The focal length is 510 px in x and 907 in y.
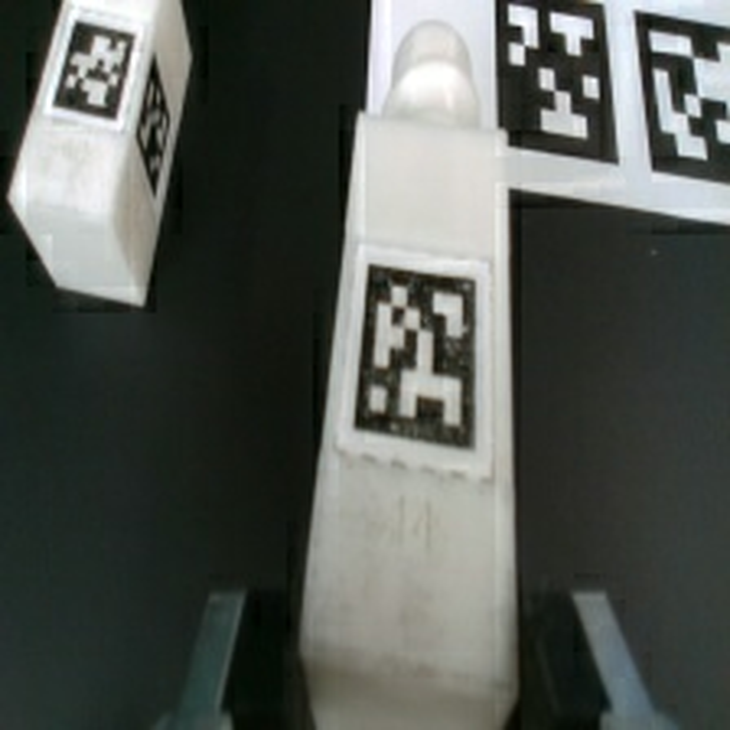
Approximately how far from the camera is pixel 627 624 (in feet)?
0.53

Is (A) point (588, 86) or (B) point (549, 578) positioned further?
(A) point (588, 86)

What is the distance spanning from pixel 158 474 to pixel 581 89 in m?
0.18

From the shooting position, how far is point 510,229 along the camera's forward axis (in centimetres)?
19.4

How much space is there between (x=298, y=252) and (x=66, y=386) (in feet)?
0.26

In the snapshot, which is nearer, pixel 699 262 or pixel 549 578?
pixel 549 578

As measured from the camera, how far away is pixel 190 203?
188 mm

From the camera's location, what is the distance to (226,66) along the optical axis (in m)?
0.20

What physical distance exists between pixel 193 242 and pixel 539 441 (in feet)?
0.42

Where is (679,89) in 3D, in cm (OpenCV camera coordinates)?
(12.9, -6.3, 21.5)

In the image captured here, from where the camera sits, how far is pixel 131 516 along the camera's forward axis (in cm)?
16.1

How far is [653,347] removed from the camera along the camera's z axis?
7.32 inches

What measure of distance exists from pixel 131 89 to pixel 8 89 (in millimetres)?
73

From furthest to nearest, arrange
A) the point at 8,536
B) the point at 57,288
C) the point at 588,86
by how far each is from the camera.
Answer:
the point at 588,86 > the point at 57,288 > the point at 8,536

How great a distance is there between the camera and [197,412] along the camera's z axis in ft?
0.56

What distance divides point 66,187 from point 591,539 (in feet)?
0.57

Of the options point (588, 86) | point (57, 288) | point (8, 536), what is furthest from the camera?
point (588, 86)

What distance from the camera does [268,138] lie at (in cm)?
19.7

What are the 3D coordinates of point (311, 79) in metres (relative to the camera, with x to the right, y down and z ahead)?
(-0.024, -0.063, 0.205)

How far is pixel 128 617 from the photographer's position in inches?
6.08

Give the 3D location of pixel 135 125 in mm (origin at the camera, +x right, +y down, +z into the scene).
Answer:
(-74, -41, 162)

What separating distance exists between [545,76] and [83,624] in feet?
0.66

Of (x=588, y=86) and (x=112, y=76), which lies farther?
(x=588, y=86)
